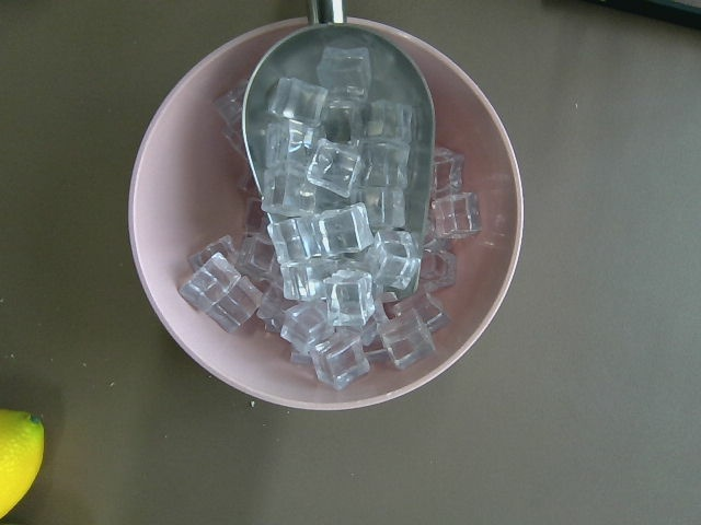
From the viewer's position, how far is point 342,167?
10.24 inches

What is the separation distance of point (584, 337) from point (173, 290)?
270 millimetres

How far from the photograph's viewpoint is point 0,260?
1.161 ft

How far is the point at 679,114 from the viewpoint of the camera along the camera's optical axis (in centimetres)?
35.0

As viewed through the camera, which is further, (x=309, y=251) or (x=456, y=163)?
(x=456, y=163)

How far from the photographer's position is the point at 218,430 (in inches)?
13.83

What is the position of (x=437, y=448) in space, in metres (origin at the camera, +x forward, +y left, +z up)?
(0.349, -0.059, -0.130)

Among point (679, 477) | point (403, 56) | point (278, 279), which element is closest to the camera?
point (403, 56)

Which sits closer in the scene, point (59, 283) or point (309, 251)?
point (309, 251)

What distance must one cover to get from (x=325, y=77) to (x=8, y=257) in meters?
0.262

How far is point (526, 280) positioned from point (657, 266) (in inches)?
3.59

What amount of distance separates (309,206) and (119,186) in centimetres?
16.8

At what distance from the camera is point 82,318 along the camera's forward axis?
0.353m

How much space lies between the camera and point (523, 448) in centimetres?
34.9

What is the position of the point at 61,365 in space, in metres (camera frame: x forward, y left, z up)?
(0.352, 0.202, -0.073)

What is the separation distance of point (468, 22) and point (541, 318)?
8.35 inches

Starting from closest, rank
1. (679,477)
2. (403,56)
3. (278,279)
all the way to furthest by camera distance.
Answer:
1. (403,56)
2. (278,279)
3. (679,477)

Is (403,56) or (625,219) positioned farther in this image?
(625,219)

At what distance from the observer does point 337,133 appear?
0.880ft

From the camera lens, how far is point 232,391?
352mm

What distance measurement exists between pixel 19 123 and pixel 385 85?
0.879 feet

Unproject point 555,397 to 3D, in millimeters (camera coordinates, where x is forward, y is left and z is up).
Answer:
(349, -141, -94)

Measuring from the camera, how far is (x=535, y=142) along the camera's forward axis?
35.0cm
